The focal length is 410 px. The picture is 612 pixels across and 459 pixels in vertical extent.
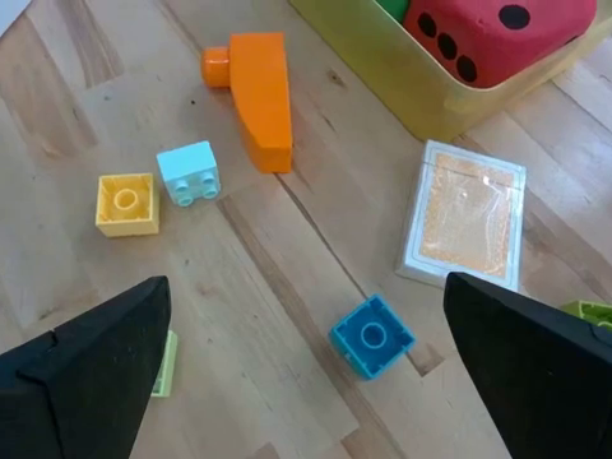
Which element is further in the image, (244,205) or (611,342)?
(244,205)

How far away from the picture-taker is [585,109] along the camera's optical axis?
1.067 feet

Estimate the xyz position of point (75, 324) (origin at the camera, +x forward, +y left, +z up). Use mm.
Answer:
(74, 43, -18)

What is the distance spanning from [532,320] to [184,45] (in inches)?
12.25

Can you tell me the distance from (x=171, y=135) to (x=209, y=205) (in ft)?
0.200

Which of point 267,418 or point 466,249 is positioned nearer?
point 267,418

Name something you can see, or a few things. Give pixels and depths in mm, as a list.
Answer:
- orange block [254,94]: 259 mm
- card [466,209]: 258 mm
- yellow block [125,203]: 239 mm
- pale blue block [189,172]: 234 mm

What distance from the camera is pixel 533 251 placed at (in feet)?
0.896

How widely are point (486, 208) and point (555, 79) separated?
154mm

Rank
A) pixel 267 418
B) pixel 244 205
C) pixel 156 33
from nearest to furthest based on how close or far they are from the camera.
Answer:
1. pixel 267 418
2. pixel 244 205
3. pixel 156 33

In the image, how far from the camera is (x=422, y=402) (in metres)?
0.230

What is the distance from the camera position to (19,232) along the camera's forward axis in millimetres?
241

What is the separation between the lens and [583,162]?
305mm

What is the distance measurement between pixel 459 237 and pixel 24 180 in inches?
10.79

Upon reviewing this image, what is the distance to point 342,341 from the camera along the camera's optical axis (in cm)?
21.5

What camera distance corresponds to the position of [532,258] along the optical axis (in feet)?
0.890

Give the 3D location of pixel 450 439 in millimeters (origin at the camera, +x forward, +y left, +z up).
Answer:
(224, -76, -111)

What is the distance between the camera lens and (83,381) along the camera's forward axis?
6.4 centimetres
